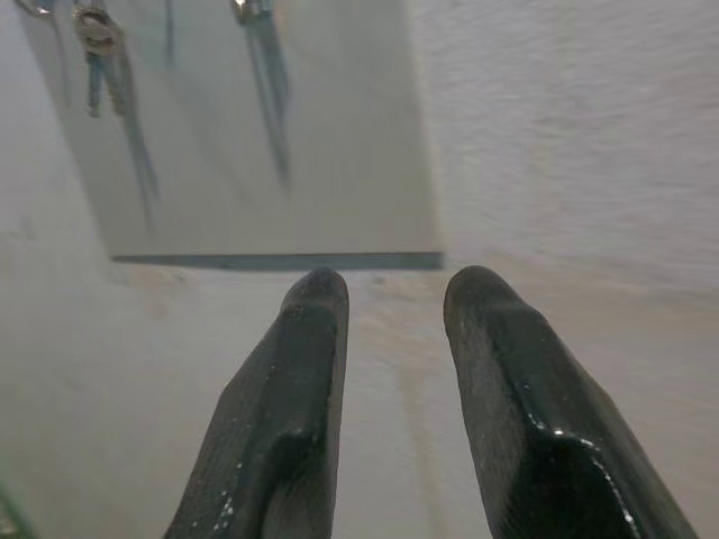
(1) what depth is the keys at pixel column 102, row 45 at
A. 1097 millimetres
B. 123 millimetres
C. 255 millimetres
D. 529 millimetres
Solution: C. 255 millimetres
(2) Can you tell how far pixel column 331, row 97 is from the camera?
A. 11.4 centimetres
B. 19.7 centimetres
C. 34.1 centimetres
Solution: B. 19.7 centimetres
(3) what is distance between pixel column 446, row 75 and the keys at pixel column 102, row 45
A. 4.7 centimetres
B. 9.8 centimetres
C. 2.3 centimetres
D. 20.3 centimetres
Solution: D. 20.3 centimetres
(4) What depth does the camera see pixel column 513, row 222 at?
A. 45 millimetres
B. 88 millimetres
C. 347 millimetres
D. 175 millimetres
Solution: D. 175 millimetres
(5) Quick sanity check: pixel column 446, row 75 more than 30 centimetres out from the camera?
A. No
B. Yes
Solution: A. No
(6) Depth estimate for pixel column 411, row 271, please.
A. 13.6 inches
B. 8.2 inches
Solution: B. 8.2 inches
